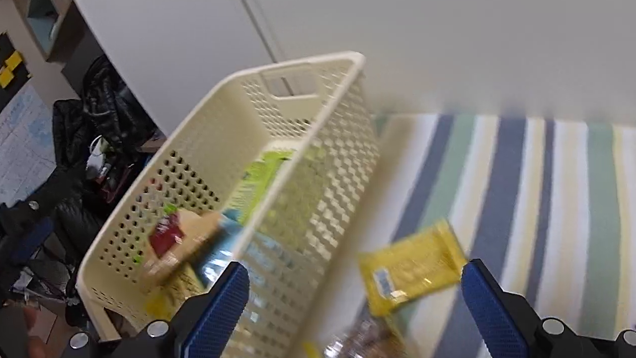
[request] Work out which of the cream perforated basket and the yellow packet at x=424, y=262 is closer to the camera.
1. the cream perforated basket
2. the yellow packet
[reply] 2
[request] I'm curious how long the yellow packet at x=424, y=262 is.
1. 0.021 meters
2. 0.032 meters
3. 0.075 meters
4. 0.049 meters
[reply] 3
[request] Between the cream perforated basket at x=307, y=105 and the yellow packet at x=424, y=262, how far is it?
1. 0.327 meters
2. 0.112 meters
3. 0.191 meters
[reply] 3
